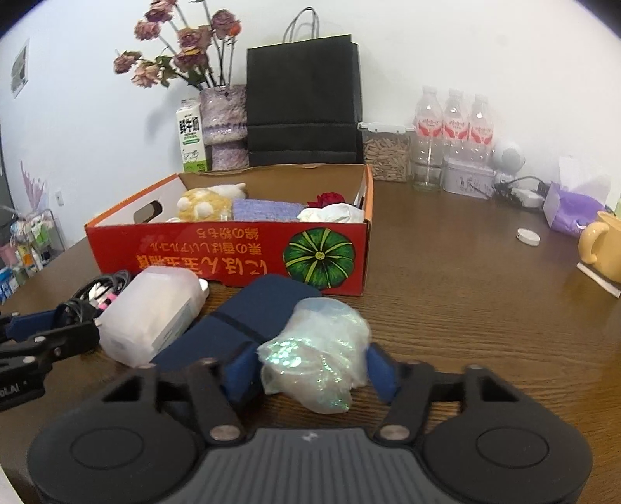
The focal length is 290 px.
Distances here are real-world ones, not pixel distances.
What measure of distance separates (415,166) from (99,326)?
58.4 centimetres

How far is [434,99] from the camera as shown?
1.662 feet

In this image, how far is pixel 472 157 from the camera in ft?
1.72

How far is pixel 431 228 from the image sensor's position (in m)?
0.37

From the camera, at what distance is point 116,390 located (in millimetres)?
67

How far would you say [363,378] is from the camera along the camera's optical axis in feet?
0.44

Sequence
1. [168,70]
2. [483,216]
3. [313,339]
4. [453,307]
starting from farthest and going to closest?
[168,70]
[483,216]
[453,307]
[313,339]

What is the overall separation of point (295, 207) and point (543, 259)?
1.158 feet

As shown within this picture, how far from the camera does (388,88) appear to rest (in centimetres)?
55.1

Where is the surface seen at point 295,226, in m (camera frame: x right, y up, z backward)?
(-0.013, 0.042, -0.221)

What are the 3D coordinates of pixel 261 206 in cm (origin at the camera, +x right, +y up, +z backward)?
(-6.4, 9.4, -35.7)

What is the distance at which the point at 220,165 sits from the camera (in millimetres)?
668

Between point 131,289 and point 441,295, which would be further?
point 441,295

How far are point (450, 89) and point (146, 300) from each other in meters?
0.70

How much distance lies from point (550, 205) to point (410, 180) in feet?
1.01

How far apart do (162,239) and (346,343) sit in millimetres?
209

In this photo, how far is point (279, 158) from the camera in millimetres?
614

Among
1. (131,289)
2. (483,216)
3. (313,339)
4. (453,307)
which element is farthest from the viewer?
(483,216)

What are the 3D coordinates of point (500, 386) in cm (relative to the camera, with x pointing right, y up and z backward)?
(5.8, -3.3, -7.1)

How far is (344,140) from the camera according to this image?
0.55 metres

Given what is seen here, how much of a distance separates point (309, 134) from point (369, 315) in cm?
47.9

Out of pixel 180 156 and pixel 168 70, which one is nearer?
pixel 168 70

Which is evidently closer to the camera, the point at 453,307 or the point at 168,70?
the point at 453,307
